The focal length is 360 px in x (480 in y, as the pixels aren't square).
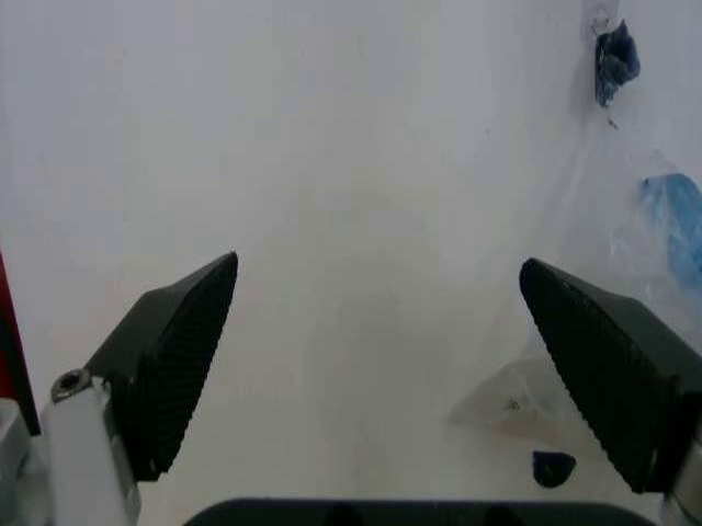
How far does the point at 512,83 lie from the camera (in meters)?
0.44

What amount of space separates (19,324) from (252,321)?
341 millimetres

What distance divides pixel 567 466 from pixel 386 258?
370 mm

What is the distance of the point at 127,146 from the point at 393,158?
1.137 ft

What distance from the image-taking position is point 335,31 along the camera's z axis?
1.423ft

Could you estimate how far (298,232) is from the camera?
47.8 centimetres

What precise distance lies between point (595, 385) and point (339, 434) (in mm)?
474

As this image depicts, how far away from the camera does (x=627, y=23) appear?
42.7 cm

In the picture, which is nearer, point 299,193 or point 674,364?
point 674,364

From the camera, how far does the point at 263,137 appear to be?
1.500 feet

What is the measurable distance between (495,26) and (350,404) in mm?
419

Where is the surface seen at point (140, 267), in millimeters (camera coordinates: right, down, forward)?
(-288, 5, 491)

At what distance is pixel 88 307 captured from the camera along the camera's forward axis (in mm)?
503

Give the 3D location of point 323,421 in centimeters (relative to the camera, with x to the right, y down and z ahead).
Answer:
(-3.8, 17.5, 52.6)

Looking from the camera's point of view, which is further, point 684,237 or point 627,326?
point 684,237

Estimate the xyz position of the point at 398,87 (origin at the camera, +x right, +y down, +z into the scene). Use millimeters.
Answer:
(62, -165, 444)

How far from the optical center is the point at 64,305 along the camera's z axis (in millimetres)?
503

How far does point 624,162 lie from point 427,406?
0.35 metres

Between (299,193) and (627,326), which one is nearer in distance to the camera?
(627,326)

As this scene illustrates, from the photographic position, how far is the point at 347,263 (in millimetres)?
484

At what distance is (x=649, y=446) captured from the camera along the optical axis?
3.02 inches
